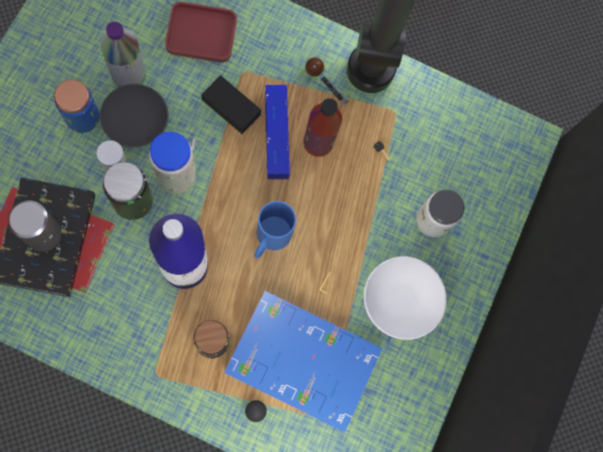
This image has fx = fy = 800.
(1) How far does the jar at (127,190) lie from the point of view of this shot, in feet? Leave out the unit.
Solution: 4.6
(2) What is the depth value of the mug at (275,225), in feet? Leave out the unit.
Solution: 5.1
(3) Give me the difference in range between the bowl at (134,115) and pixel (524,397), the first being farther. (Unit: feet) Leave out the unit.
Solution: 1.3
